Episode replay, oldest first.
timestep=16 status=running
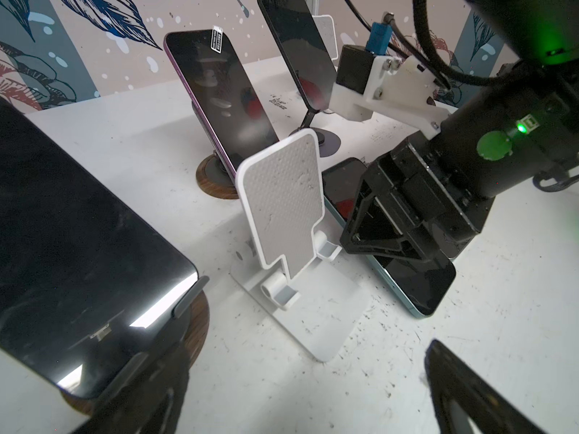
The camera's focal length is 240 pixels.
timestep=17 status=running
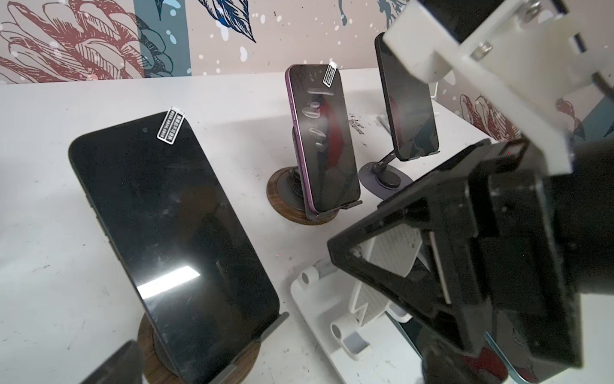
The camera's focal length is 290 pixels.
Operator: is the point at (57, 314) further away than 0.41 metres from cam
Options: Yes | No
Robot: No
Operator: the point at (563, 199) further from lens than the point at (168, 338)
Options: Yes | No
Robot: No
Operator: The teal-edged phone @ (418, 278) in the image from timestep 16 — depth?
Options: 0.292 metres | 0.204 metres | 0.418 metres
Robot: 0.204 metres
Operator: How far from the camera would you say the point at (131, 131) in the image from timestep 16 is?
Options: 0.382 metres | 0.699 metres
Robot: 0.382 metres
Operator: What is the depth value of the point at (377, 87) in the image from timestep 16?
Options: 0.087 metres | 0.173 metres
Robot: 0.173 metres
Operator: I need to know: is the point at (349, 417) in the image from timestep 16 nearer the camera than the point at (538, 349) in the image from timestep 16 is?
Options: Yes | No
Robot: Yes
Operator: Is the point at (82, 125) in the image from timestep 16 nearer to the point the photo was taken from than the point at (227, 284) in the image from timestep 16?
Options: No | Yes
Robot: No
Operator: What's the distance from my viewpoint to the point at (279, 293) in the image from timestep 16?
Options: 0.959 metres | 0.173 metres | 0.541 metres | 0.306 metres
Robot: 0.173 metres
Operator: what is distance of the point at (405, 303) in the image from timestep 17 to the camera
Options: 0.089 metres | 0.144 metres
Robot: 0.144 metres
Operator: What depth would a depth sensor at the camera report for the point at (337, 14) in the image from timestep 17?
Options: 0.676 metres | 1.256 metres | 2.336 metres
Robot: 0.676 metres
